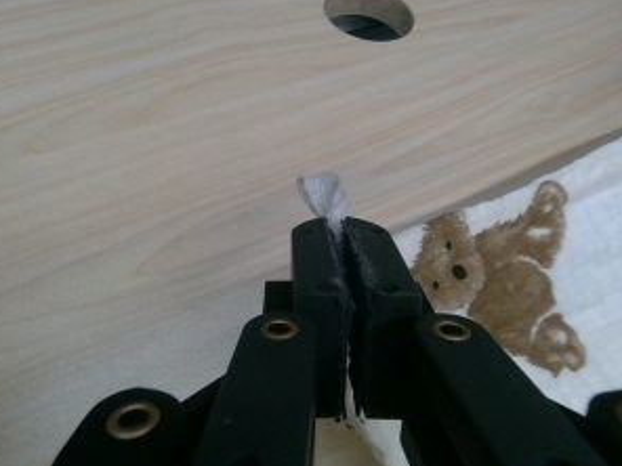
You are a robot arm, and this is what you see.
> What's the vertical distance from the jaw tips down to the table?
around 45 mm
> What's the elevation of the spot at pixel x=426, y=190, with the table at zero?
around 0 mm
